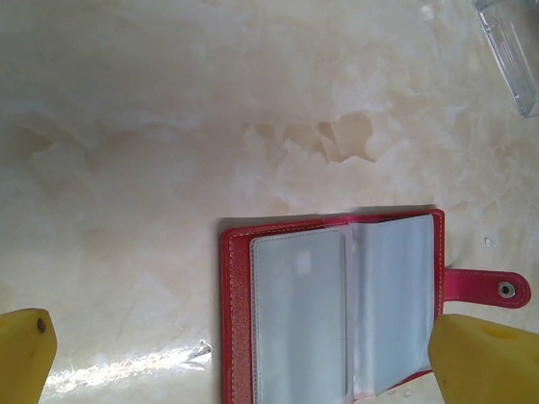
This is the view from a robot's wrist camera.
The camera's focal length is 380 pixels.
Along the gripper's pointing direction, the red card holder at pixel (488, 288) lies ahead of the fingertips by 0.112 m.
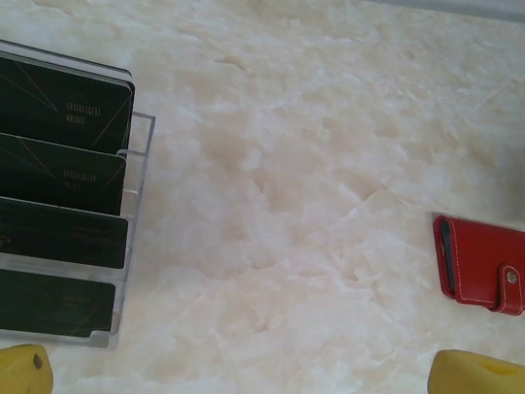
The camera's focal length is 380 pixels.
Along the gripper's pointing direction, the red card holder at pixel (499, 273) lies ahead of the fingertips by 0.205 m.
